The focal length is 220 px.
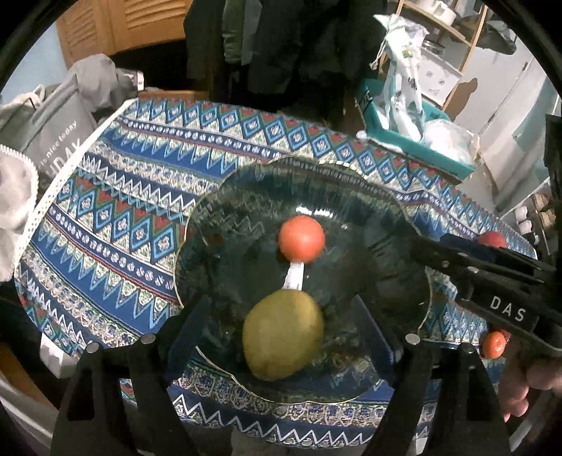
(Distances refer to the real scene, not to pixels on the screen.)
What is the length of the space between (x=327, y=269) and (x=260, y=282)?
0.245 feet

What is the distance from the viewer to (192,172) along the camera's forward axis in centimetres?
26.1

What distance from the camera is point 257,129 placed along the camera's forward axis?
0.949 ft

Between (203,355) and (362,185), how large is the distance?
0.230 meters

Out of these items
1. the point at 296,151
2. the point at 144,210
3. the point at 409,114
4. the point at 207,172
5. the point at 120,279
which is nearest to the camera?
the point at 120,279

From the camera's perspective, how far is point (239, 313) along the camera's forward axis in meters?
0.200

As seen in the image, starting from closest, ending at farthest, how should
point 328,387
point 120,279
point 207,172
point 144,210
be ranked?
point 328,387 < point 120,279 < point 144,210 < point 207,172

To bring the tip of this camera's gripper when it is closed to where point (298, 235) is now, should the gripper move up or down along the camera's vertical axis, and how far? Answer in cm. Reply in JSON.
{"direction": "up", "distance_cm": 3.6}

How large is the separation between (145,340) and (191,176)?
0.236m

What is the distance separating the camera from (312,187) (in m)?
0.245

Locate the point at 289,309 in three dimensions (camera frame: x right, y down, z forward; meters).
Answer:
(0.008, 0.055, 0.157)

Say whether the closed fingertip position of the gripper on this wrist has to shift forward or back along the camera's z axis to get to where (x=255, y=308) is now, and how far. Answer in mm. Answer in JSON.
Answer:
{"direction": "forward", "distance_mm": 36}

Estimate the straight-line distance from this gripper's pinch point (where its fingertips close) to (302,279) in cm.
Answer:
9.6

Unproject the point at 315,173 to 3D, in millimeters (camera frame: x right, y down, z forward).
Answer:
(42, -73, 240)

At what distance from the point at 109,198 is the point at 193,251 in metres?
0.169

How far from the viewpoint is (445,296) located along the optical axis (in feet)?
0.662

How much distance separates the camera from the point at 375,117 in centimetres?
39.0

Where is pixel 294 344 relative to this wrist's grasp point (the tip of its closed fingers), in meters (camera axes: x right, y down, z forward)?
(0.011, 0.043, 0.012)

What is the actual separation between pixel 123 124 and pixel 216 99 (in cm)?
44.1

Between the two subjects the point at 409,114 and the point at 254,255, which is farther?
the point at 409,114

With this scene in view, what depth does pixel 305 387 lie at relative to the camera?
166 mm

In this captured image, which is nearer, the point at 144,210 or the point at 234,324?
the point at 234,324

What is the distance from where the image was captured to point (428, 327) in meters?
0.180

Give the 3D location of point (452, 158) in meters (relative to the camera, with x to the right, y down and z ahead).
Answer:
(0.465, -0.213, 0.413)

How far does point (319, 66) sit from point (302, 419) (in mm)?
667

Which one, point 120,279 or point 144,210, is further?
point 144,210

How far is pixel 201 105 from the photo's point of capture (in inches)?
11.60
